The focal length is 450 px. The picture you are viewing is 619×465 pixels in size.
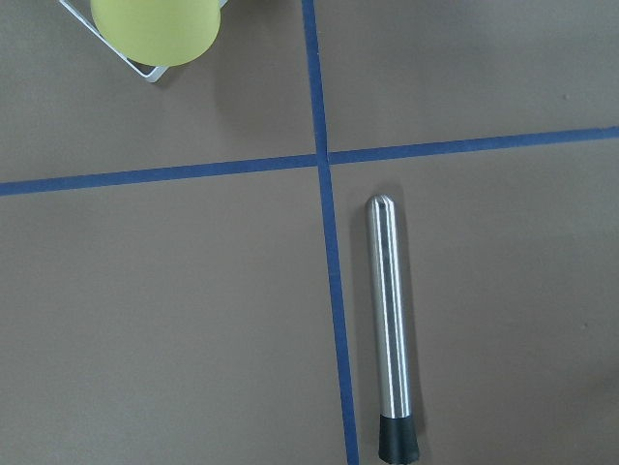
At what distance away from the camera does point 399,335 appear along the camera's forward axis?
36.2 cm

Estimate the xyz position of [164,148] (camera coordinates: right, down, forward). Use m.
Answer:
(-0.115, -0.069, 0.358)

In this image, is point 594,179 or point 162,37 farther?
point 594,179

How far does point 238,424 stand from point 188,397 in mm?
47

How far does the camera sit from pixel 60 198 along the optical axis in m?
0.35

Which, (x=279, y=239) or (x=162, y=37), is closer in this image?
(x=162, y=37)

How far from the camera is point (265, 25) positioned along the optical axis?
35.9cm

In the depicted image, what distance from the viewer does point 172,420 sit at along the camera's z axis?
1.196 feet

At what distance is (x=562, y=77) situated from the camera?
0.37 metres

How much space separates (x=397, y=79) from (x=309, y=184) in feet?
0.36

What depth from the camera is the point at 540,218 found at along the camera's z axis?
375mm

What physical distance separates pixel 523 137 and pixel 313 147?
0.572ft

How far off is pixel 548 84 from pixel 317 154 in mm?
201

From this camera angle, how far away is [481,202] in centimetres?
37.2

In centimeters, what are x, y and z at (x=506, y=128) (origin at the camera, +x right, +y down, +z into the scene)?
(16.2, -8.8, 37.1)

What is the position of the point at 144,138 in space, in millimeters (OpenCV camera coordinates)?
(-131, -77, 357)

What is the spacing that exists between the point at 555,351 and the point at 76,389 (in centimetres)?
39.6

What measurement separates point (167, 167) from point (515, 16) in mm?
309

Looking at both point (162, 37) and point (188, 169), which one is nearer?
point (162, 37)

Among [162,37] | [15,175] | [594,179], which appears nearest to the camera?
[162,37]

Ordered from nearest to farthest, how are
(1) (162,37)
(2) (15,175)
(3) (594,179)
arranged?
(1) (162,37), (2) (15,175), (3) (594,179)

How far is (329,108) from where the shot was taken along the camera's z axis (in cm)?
36.4

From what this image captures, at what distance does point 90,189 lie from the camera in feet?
1.17
